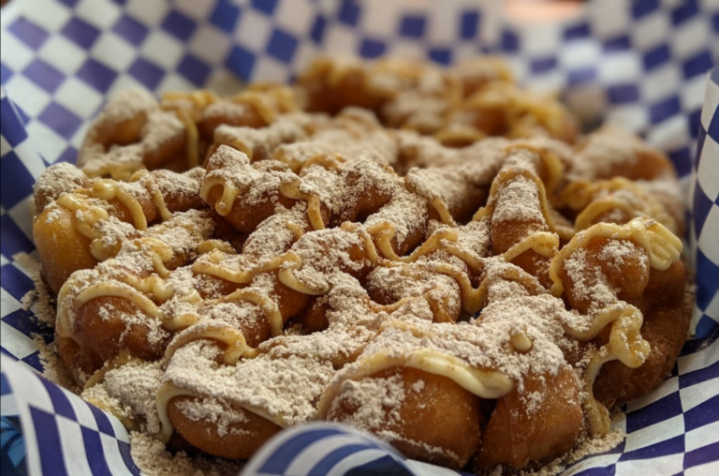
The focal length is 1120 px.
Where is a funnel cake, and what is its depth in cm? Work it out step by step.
Pixel: (366, 266)
Edge pixels: (43, 257), (684, 275)
Size in the image = sqrt((684 - 43)^2 + (275 - 257)^2) = 641 px
True size ≈ 17.0 cm
Distance = focal length * true size / size in the image = 1120 * 17.0 / 641 = 29.7 cm
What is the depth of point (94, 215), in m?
0.299
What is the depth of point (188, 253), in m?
0.306
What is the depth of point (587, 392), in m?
0.283
